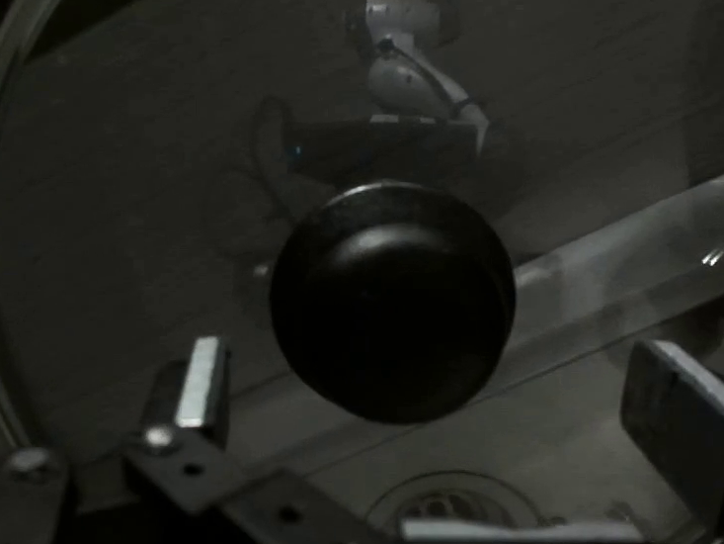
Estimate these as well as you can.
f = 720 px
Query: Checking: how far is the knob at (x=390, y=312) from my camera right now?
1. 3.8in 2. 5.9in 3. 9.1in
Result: 2
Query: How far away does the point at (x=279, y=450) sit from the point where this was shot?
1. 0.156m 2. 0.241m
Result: 2
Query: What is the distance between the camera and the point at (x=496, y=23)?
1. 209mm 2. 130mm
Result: 1
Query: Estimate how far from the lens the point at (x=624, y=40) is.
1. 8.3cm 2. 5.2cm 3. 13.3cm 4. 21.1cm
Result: 4
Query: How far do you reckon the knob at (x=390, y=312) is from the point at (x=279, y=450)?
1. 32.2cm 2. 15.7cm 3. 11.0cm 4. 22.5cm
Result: 3
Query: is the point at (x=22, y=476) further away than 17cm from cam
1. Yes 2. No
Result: 2
